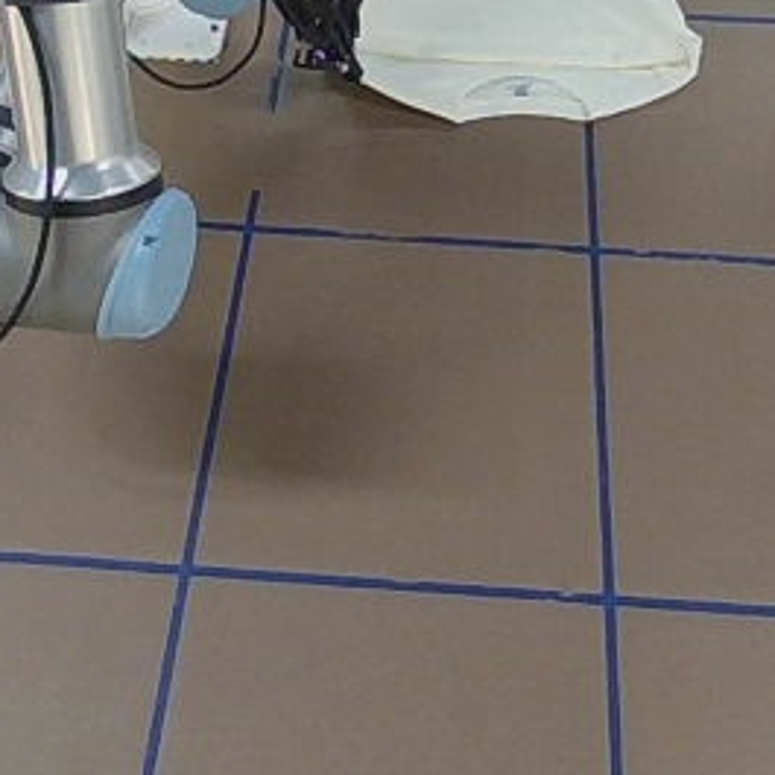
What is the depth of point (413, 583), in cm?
101.4
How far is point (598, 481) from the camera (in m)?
1.073
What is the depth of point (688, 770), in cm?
92.1
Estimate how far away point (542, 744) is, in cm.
93.4
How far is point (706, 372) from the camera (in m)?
1.144
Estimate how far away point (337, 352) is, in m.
1.157
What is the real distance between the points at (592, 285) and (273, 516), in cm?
43.5
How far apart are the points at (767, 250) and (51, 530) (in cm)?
83.1
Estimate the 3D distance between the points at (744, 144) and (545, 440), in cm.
48.7
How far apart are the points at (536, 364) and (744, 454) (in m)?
0.227
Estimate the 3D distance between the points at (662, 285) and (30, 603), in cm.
73.2
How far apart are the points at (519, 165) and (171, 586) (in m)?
0.629
